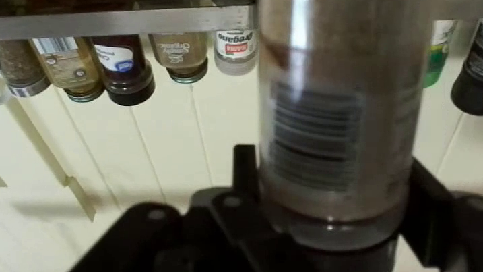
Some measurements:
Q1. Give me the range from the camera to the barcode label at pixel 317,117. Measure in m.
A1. about 0.122 metres

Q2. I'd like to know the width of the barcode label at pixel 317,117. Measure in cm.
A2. about 2.2 centimetres

